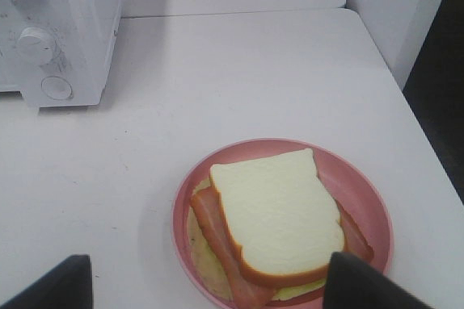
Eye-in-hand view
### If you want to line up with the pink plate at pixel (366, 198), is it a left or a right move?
right

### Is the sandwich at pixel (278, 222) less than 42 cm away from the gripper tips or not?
yes

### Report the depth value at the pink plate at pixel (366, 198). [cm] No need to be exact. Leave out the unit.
40

